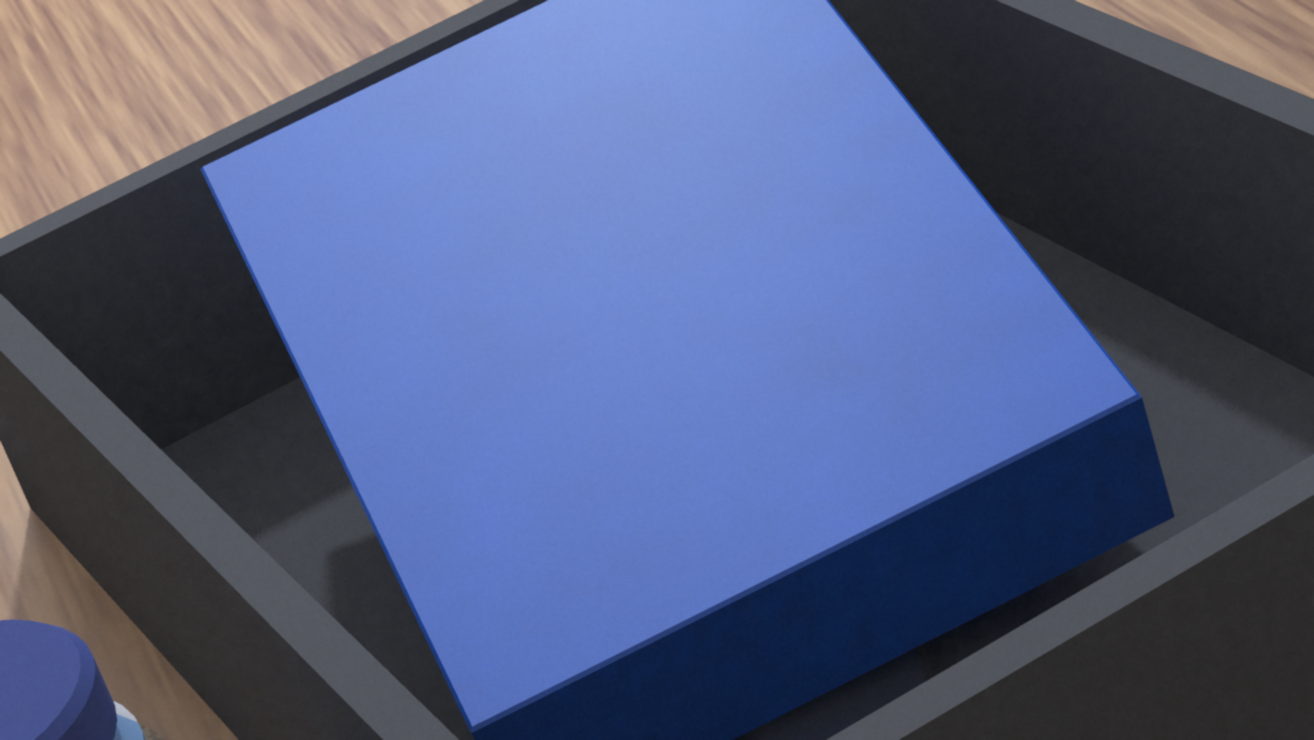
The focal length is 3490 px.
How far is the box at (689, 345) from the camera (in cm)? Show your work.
Physical span ≈ 15.5 cm
Opposite edges: (362, 503), (988, 202)
Span in the image = sqrt((988 - 362)^2 + (503 - 202)^2) = 695 px
Distance from the camera = focal length * physical span / span in the image = 3490 * 15.5 / 695 = 77.8 cm
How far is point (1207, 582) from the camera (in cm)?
64.2
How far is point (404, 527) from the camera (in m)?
0.761
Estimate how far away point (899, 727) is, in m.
0.623
